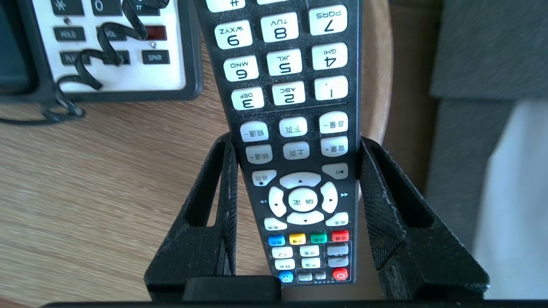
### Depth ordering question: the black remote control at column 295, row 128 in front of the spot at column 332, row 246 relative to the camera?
Yes

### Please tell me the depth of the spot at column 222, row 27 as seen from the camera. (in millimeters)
89 millimeters

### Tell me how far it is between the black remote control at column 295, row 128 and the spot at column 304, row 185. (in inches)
1.0 inches

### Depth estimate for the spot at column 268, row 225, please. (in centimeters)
12.4 centimeters

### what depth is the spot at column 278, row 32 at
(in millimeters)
89 millimeters

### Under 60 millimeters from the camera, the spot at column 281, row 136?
No

